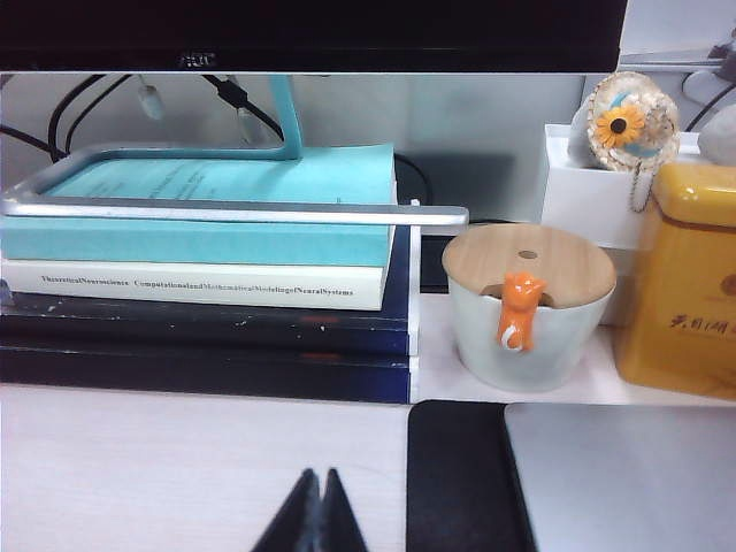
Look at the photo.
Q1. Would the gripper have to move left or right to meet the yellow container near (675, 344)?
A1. right

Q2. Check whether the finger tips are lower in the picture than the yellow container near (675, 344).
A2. yes

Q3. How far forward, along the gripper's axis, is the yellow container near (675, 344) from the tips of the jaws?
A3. 0.195 metres

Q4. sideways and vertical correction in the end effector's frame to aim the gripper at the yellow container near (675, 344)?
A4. right: 0.190 metres, then down: 0.124 metres

